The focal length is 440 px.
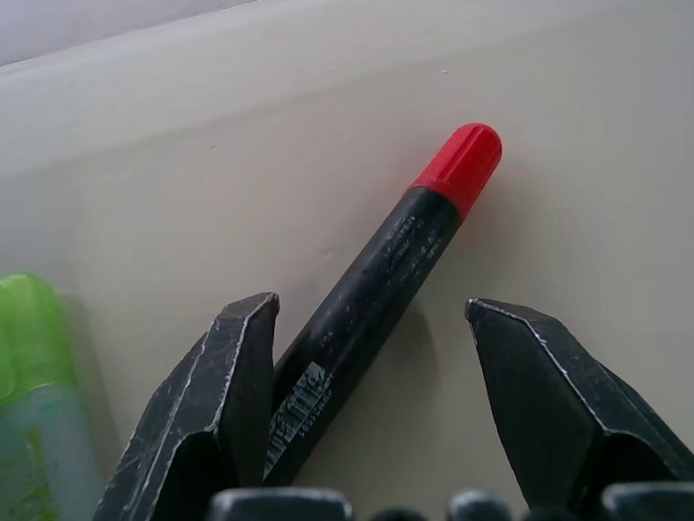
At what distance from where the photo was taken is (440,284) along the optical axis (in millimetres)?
126

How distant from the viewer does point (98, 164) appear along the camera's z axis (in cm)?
13.7

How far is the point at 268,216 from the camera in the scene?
130 millimetres

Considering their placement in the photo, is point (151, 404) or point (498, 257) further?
point (498, 257)

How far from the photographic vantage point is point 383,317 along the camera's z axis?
0.107 m

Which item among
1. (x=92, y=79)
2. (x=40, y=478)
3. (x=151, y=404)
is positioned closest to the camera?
(x=151, y=404)

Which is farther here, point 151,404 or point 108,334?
point 108,334

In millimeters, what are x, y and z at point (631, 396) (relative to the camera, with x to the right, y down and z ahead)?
(42, 20, 65)

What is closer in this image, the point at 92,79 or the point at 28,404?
the point at 28,404

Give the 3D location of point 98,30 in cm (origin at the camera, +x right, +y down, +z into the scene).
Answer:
(-9.3, -8.6, 16.1)

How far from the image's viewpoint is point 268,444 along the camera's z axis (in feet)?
0.286

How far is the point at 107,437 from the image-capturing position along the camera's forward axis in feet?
0.338

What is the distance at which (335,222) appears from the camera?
131mm

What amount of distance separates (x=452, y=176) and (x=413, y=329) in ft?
0.143

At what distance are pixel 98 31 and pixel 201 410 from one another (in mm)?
163

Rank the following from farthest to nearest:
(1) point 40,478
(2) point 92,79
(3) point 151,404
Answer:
(2) point 92,79 > (1) point 40,478 > (3) point 151,404

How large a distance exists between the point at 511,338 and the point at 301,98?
107mm

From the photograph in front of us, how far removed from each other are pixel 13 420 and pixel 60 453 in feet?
0.047

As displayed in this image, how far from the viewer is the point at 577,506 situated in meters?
0.064

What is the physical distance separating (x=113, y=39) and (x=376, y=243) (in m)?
0.130

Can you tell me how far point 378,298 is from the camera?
0.108m

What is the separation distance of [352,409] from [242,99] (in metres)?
0.107

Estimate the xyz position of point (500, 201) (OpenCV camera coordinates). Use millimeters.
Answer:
(48, -18, 137)
